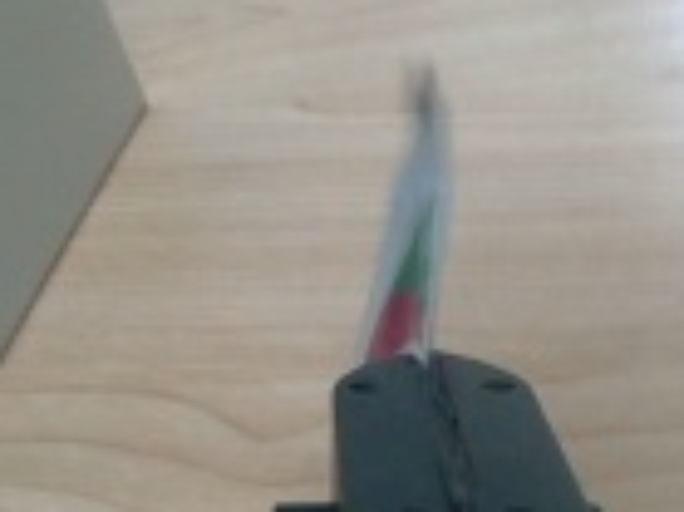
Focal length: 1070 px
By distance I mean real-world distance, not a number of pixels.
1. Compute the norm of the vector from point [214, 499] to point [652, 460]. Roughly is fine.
The actual distance between point [214, 499] and point [652, 460] is close to 8 cm.
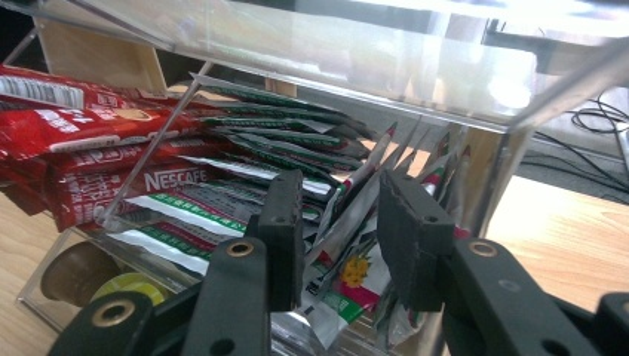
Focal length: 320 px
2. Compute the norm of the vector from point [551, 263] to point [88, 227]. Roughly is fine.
The actual distance between point [551, 263] and point [88, 227] is close to 42 cm.
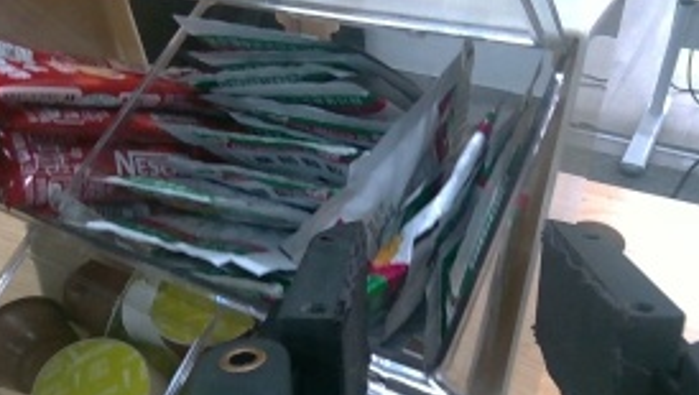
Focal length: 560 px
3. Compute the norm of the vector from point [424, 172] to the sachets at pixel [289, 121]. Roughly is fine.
The actual distance between point [424, 172] and the sachets at pixel [289, 121] is close to 6 cm.
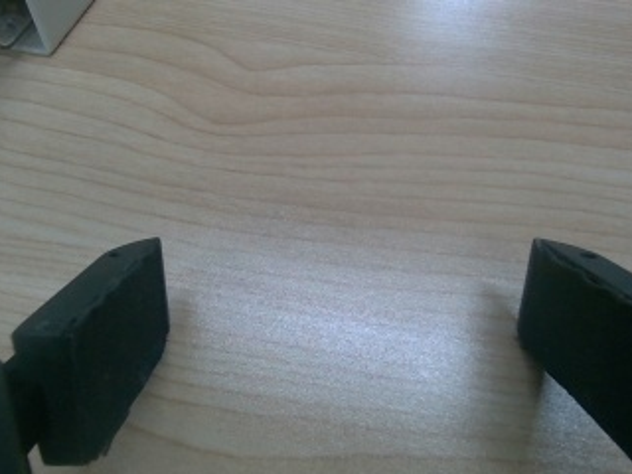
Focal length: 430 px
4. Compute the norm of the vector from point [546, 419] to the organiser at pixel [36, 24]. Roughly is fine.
The actual distance between point [546, 419] and the organiser at pixel [36, 24] is close to 18 cm.
